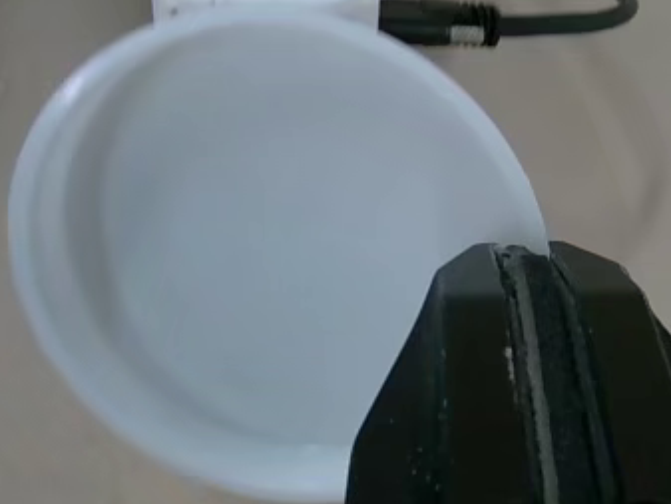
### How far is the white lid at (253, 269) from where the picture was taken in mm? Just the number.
112

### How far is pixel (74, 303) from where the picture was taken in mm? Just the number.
107

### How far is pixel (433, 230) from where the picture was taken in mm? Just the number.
103

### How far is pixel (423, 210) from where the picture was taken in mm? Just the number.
103

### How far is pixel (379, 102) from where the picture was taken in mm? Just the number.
100

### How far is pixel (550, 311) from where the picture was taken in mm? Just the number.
71

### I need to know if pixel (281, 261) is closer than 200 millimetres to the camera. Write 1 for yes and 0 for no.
1

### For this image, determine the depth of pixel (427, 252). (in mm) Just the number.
104

